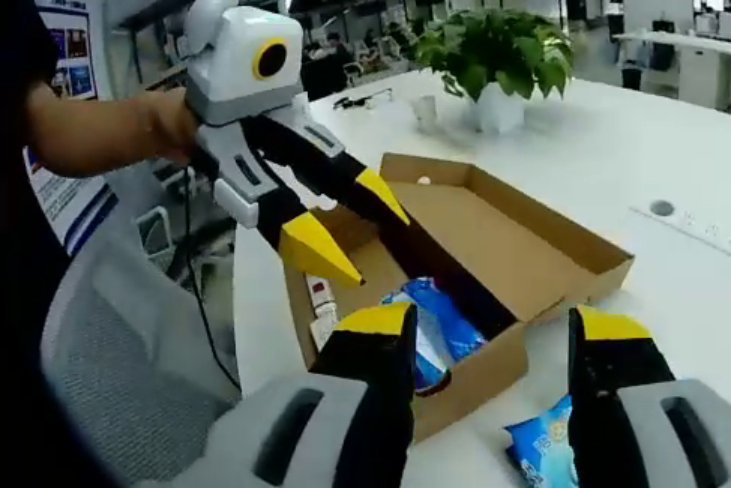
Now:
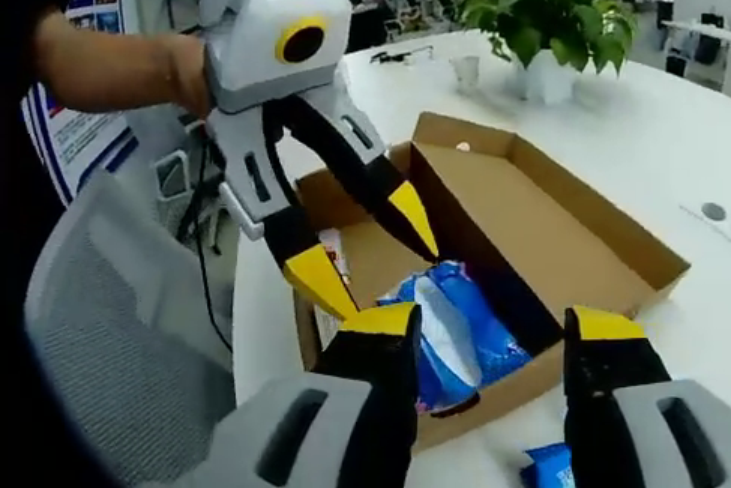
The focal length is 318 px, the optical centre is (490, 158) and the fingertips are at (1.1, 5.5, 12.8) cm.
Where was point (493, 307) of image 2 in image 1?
[460, 310]
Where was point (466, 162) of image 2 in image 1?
[427, 194]
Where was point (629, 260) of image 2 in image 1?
[578, 259]
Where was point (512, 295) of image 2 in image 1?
[475, 298]
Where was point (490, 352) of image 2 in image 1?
[459, 343]
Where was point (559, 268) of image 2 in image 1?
[515, 272]
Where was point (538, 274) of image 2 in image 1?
[496, 279]
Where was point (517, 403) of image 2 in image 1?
[491, 387]
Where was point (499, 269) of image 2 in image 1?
[463, 279]
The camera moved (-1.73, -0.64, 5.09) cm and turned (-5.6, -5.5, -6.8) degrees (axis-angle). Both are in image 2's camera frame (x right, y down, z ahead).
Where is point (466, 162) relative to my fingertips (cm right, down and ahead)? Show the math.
Same point in image 1: (427, 194)
Lens distortion: small
With the camera's turn undone = (427, 194) rotated by (5.6, 5.5, 6.8) degrees = (457, 157)
Shift in x = 457 - 466 = -9 px, too small to triangulate
Depth by eye ~ 37.6 cm
Right of the camera = (x - centre x) * depth / focal length = (466 - 490) * 37.6 / 318 = -2.8 cm
Down from the camera = (y - centre y) * depth / focal length = (162 - 158) * 37.6 / 318 = 0.5 cm
Offset = (right, down, depth) - fingertips = (-2.8, 0.5, 37.6) - (1.1, 5.5, 12.8) = (-3.9, -5.0, 24.8) cm
Between the fingers? no
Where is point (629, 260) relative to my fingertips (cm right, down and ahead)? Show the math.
Same point in image 1: (578, 259)
Lens distortion: too large to triangulate
Depth by eye ~ 28.7 cm
Right of the camera ~ 14.0 cm
Down from the camera ~ 10.2 cm
Offset = (right, down, depth) - fingertips = (14.0, 10.2, 28.7) - (1.1, 5.5, 12.8) = (12.9, 4.7, 15.9) cm
Between the fingers? no
